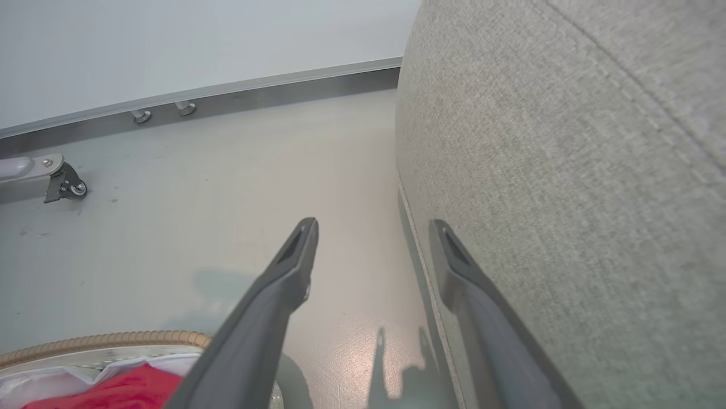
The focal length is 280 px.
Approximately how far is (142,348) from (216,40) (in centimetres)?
45.7

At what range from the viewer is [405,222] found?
428mm

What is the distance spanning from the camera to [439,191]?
7.21 inches

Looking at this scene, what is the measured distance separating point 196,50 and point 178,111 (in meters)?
0.201

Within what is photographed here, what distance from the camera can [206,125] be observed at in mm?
583

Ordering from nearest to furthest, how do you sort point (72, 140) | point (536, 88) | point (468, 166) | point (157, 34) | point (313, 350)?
point (536, 88) < point (468, 166) < point (313, 350) < point (157, 34) < point (72, 140)

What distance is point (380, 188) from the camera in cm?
46.5

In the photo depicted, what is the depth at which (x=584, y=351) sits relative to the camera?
3.50 inches

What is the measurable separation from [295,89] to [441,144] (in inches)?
21.17

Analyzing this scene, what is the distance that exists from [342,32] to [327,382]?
52.8 centimetres

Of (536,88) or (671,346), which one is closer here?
(671,346)

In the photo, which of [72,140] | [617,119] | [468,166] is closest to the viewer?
[617,119]

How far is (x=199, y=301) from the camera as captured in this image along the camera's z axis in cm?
39.3

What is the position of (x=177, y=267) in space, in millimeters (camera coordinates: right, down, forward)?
(-286, 98, 422)

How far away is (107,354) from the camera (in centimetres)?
24.3

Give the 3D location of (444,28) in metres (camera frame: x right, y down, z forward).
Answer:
(0.051, -0.110, 0.172)

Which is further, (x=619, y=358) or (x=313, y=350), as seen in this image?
(x=313, y=350)

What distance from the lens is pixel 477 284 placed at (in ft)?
0.249

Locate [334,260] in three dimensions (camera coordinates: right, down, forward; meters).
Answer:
(-0.041, 0.083, 0.408)

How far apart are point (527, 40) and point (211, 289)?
0.451 metres

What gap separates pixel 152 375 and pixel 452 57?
368 millimetres

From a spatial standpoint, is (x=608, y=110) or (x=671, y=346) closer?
(x=671, y=346)

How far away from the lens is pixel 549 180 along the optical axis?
10.3 centimetres
